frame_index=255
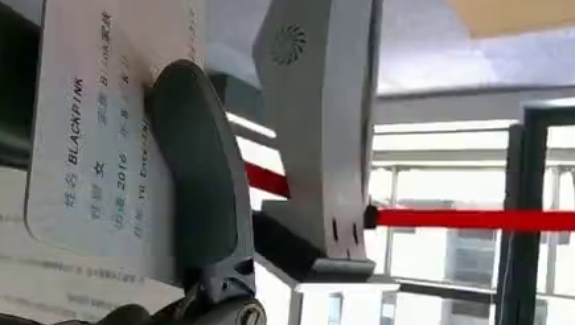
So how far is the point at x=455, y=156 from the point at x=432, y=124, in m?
0.51 m.
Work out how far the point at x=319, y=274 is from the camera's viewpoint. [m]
1.14 m.
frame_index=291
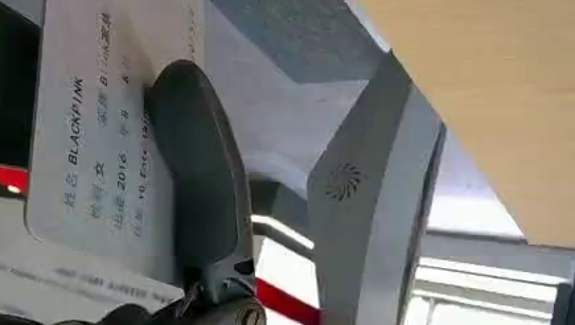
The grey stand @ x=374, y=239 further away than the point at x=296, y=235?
No.
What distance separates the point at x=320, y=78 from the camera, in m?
2.00 m.
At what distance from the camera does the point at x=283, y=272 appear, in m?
3.33 m.
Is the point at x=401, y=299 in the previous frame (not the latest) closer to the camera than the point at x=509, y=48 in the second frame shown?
No.
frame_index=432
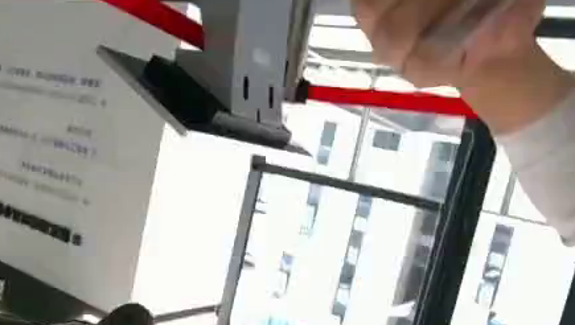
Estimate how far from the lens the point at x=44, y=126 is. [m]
3.49 m.
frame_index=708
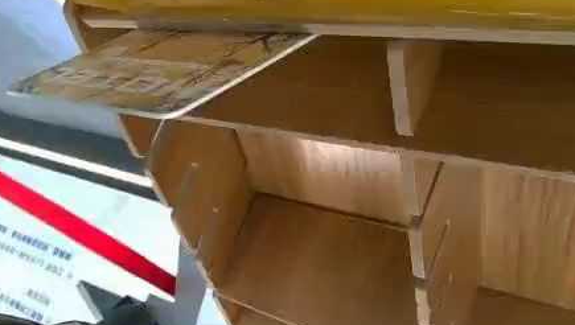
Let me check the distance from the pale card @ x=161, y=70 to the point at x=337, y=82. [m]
0.05 m.
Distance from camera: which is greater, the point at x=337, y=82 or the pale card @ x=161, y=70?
The point at x=337, y=82.
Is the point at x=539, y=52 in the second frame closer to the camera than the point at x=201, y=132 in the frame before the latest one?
Yes.
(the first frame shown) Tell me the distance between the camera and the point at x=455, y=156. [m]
3.78 m.
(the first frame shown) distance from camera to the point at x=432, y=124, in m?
3.37 m.
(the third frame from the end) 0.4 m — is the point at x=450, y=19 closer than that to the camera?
Yes.
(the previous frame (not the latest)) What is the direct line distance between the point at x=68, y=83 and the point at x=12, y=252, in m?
1.15 m.
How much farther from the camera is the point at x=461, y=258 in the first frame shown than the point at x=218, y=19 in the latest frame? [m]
3.38 m.
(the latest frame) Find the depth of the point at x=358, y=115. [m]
0.14 m.
